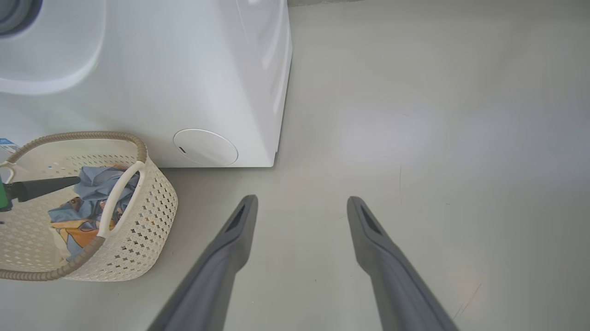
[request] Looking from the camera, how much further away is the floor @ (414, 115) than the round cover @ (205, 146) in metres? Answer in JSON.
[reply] {"result_m": 0.092}
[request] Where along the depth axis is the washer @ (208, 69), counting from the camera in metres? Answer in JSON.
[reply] {"result_m": 0.243}
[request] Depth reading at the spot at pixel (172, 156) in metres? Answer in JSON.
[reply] {"result_m": 0.400}
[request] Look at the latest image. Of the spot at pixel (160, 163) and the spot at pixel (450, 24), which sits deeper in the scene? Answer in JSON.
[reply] {"result": "spot at pixel (450, 24)"}
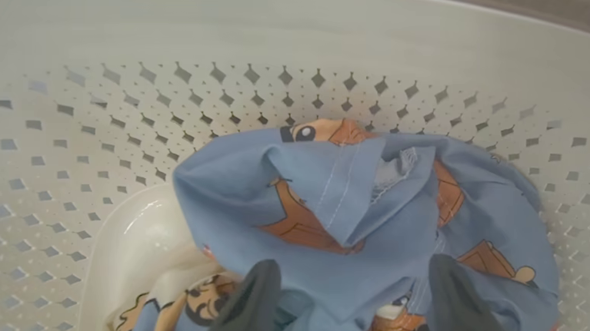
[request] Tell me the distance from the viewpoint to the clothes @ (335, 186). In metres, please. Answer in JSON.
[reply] {"result_m": 0.134}
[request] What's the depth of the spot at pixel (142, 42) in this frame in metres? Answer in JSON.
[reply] {"result_m": 0.122}
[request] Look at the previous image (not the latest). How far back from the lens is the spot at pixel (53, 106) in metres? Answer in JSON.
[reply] {"result_m": 0.314}
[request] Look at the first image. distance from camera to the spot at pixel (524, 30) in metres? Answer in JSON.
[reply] {"result_m": 0.587}
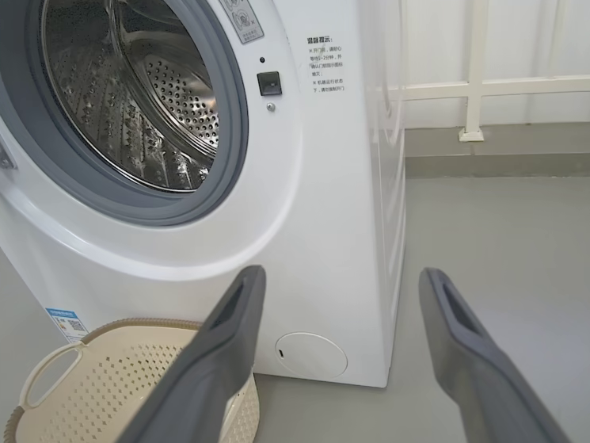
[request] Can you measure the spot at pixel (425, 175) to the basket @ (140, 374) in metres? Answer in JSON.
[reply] {"result_m": 0.844}
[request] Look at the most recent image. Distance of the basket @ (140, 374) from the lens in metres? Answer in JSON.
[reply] {"result_m": 0.618}
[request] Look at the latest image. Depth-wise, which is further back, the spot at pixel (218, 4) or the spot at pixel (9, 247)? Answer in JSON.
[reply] {"result": "spot at pixel (9, 247)"}
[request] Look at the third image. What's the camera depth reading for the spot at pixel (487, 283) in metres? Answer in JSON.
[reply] {"result_m": 0.696}
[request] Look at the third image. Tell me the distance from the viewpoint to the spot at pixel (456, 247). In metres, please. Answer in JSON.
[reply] {"result_m": 0.800}
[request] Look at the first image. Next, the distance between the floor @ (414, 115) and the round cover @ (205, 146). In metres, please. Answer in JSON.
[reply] {"result_m": 0.409}
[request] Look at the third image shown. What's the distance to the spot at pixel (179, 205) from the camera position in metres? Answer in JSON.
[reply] {"result_m": 0.476}
